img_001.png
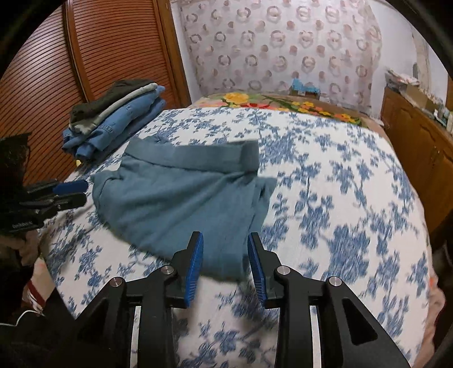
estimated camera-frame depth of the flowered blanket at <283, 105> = 108.6 cm.
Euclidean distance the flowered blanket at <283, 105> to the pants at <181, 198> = 118.3 cm.
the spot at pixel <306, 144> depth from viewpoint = 26.6 cm.
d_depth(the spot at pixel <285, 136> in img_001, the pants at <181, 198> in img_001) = 9.7 cm.
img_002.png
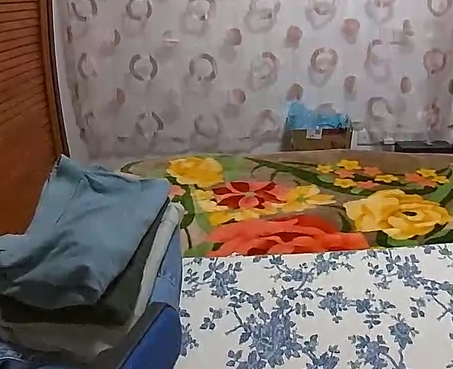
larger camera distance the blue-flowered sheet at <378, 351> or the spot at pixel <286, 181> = The spot at pixel <286, 181>.
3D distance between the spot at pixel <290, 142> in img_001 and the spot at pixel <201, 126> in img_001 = 18.7 cm.
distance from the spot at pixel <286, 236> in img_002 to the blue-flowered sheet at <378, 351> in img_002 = 72.5 cm.
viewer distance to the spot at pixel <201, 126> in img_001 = 35.3 cm.
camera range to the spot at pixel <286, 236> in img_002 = 107.1 cm.
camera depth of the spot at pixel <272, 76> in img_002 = 211.6 cm.
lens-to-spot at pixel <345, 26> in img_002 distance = 198.6 cm.
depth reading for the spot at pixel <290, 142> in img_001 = 27.2 cm.
